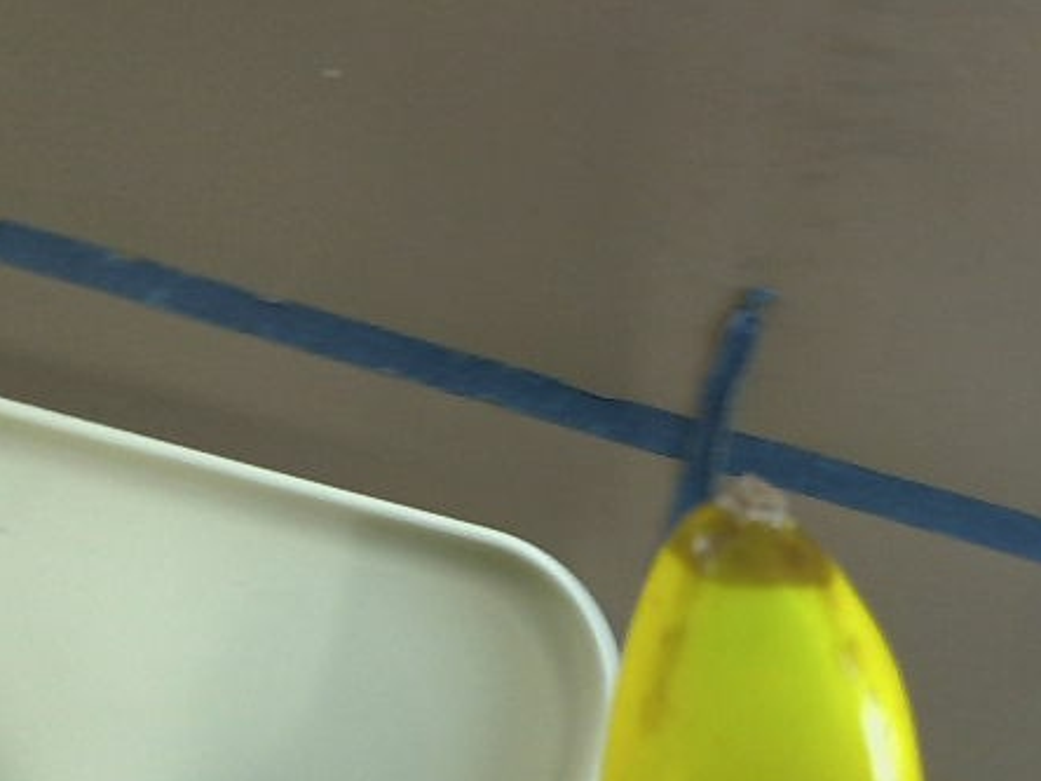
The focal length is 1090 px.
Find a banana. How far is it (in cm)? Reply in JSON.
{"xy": [760, 763], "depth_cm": 10.2}
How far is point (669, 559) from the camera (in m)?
0.127
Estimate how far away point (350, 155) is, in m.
0.245
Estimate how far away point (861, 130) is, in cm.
24.7
